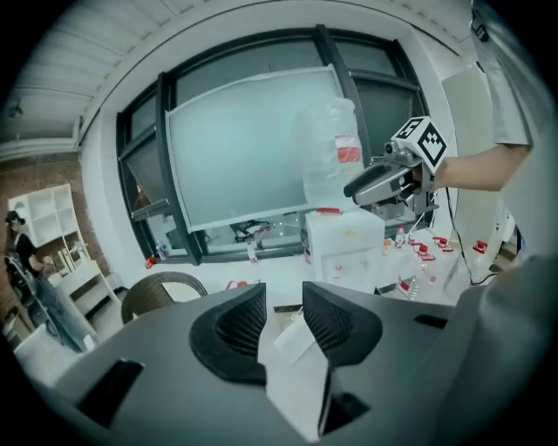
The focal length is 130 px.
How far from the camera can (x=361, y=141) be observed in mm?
832

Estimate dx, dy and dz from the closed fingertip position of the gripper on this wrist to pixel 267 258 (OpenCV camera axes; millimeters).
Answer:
(-124, 301, 1082)

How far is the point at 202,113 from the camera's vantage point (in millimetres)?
892

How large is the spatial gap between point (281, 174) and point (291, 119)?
1.514 ft

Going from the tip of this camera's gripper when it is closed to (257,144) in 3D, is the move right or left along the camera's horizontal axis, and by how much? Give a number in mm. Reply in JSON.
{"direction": "left", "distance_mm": 187}

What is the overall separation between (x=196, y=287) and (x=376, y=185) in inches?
42.24

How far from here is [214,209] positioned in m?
1.158

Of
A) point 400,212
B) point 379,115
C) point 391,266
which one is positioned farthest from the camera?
point 400,212

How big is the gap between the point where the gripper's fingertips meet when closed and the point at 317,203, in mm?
481

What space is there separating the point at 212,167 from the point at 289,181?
69.5 centimetres

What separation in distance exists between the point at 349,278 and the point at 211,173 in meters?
1.269

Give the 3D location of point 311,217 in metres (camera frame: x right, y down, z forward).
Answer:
(0.147, -0.014, 0.598)

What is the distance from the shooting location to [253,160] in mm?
1015

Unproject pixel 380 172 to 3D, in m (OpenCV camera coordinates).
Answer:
(0.197, -0.095, 0.213)

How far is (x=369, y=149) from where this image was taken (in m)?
0.842

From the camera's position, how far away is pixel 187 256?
1.331 metres

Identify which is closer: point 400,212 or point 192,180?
point 192,180

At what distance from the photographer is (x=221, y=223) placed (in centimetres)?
118.5

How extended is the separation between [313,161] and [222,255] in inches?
49.52

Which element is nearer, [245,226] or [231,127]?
[231,127]

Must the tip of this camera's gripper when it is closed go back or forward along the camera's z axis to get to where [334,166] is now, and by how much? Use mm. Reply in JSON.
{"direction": "forward", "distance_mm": 327}

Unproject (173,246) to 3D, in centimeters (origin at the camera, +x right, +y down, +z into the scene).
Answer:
(-135.7, 34.4, 141.0)

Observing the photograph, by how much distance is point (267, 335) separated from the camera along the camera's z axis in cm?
74.8

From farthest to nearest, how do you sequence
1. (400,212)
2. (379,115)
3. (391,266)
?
(400,212), (379,115), (391,266)

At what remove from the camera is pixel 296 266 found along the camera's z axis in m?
1.026

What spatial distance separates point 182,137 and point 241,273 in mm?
1386
